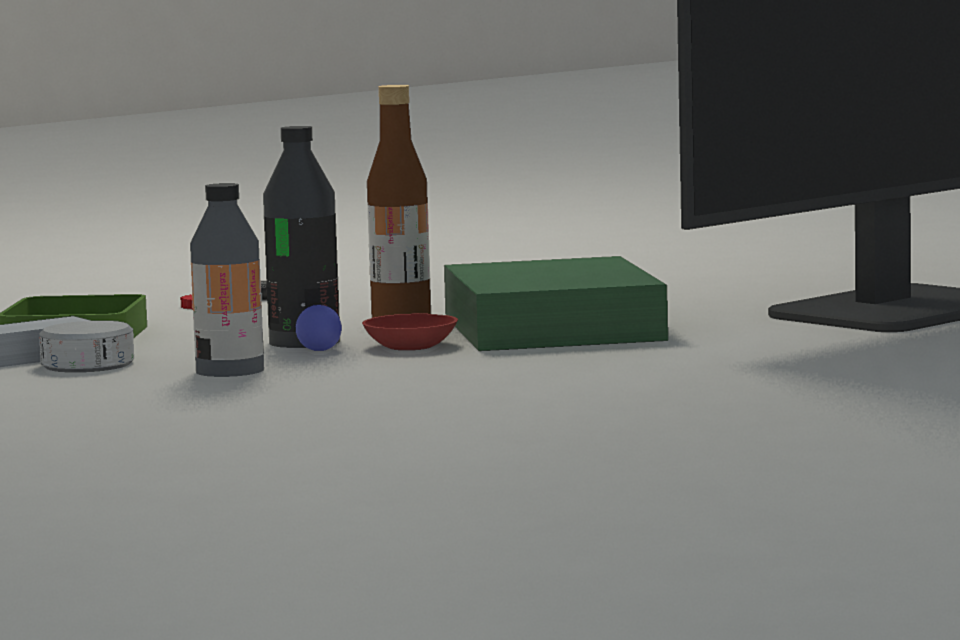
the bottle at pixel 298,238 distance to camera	2.58 m
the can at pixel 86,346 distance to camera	2.49 m
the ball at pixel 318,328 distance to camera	2.55 m
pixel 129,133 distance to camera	5.01 m
